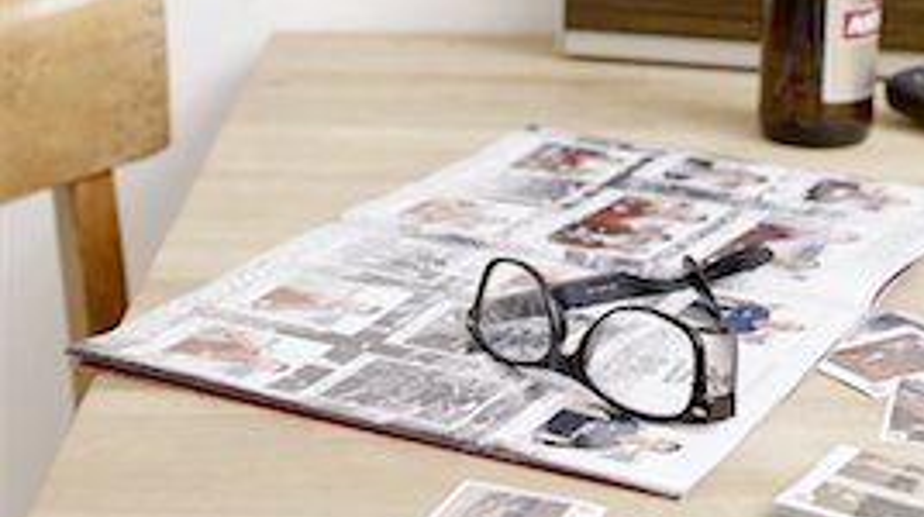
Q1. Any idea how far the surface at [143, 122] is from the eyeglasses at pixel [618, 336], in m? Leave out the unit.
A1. 0.44

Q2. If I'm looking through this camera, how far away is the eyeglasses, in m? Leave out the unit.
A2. 1.30

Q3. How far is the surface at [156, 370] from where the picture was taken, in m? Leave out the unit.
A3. 1.27

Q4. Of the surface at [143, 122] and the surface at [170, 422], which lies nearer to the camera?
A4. surface at [170, 422]

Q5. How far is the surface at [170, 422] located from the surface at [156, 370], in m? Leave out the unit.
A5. 0.04

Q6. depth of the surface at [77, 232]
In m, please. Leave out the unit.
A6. 1.61

